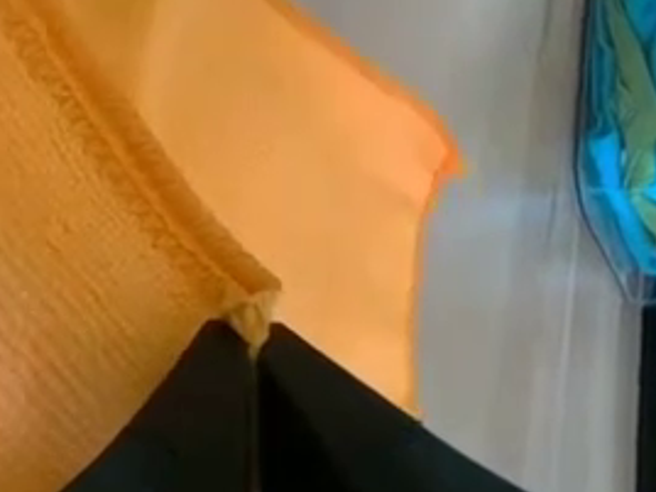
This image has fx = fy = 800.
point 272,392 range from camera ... 9.1 cm
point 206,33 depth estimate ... 21.0 cm
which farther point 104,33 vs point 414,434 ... point 104,33
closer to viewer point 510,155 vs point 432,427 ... point 432,427
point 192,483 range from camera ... 6.1 cm
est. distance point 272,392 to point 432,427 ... 23.8 cm
